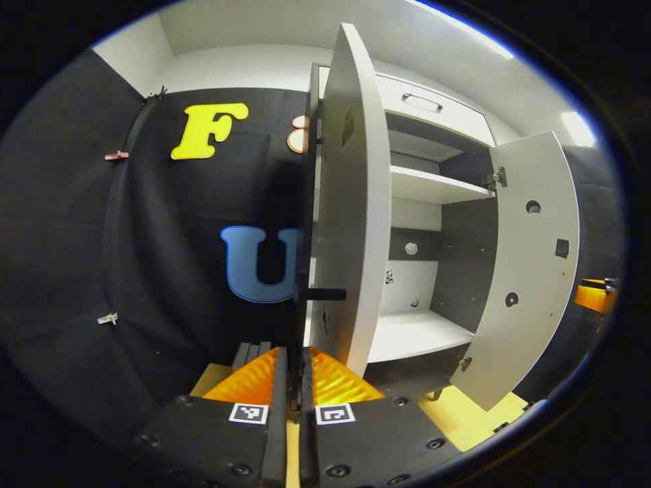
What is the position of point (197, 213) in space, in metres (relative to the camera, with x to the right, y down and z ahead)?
(-0.419, -0.119, 0.633)

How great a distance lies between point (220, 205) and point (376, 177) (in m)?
0.677

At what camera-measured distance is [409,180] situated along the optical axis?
1.455 ft

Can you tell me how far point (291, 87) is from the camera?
2.406ft

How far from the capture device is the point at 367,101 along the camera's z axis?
0.106 metres

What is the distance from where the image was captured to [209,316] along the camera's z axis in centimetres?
66.4

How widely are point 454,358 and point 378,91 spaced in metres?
0.751

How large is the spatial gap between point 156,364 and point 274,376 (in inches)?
36.36

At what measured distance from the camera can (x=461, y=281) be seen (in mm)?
566

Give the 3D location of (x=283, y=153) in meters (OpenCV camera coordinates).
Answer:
(-0.144, -0.377, 0.731)

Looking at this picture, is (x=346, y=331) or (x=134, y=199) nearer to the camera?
(x=346, y=331)

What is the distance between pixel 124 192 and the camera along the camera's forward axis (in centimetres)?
47.1

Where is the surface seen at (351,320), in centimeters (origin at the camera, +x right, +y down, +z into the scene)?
(1.6, 5.0, 12.1)

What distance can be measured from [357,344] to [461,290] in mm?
603

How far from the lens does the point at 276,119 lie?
71.1 cm

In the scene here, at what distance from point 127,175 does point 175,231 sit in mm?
302

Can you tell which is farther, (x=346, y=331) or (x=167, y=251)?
(x=167, y=251)

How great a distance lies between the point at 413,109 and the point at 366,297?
482mm

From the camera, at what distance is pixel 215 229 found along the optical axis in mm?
663

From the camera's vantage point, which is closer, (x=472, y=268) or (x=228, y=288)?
(x=472, y=268)

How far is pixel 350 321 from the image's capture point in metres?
0.122
